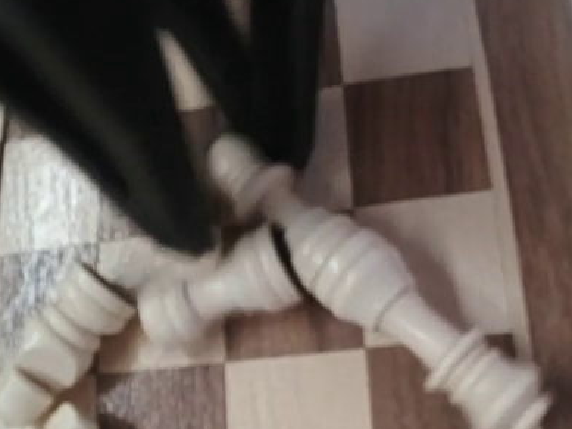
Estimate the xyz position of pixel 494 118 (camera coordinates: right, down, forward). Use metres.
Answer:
(0.046, -0.021, 0.160)

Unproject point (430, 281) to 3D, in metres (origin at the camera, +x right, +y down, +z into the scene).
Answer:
(0.029, 0.014, 0.151)

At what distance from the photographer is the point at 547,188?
15.2 cm

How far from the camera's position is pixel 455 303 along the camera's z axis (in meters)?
0.15

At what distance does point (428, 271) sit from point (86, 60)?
0.275ft

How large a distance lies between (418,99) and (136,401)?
9.1 cm

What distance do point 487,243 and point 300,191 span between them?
42mm

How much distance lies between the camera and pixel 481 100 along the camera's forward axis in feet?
0.53

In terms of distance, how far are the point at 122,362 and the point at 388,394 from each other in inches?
2.29

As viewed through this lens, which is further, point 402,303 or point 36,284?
point 36,284

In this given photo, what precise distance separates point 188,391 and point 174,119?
0.210ft

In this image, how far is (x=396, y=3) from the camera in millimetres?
176

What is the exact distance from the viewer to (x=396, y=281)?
0.14 m

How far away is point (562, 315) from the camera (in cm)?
14.2

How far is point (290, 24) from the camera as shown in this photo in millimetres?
132

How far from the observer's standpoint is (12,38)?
94 mm

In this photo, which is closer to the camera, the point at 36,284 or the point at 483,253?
the point at 483,253

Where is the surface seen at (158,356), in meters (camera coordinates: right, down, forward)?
(-0.028, 0.030, 0.159)

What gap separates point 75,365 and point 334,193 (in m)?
0.07

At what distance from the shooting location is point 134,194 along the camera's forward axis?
0.14 metres
